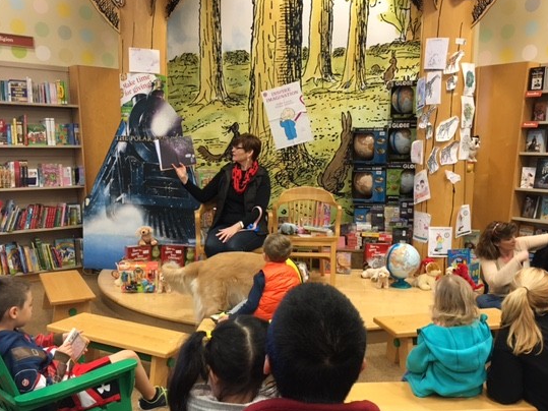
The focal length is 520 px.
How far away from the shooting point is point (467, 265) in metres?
4.77

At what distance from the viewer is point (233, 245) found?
4.21 meters

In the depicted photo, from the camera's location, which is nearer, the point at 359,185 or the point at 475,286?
the point at 475,286

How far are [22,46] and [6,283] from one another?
4.01 meters

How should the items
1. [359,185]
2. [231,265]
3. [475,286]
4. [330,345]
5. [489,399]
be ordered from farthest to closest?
[359,185] > [475,286] > [231,265] > [489,399] > [330,345]

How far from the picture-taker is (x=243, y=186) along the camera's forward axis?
4495 millimetres

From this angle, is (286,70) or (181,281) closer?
(181,281)

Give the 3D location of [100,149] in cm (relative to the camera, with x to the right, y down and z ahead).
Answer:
(-195, -63, 581)

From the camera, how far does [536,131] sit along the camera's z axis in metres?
5.29

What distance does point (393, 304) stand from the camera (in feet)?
13.5

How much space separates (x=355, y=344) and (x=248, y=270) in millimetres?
2572

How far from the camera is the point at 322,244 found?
452 cm

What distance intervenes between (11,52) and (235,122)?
2393mm

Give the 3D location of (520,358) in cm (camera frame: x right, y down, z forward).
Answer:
(106, 66, 224)

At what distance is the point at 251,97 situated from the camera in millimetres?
5702

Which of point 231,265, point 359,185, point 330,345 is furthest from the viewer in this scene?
point 359,185

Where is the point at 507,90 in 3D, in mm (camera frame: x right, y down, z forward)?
(2386, -1176, 5363)

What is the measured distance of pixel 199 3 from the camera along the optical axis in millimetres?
5656

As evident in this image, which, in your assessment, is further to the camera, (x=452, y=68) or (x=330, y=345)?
(x=452, y=68)

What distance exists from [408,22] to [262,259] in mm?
3264

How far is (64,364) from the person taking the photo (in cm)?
219

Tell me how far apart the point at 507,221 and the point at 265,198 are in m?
2.68

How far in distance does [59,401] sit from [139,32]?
368cm
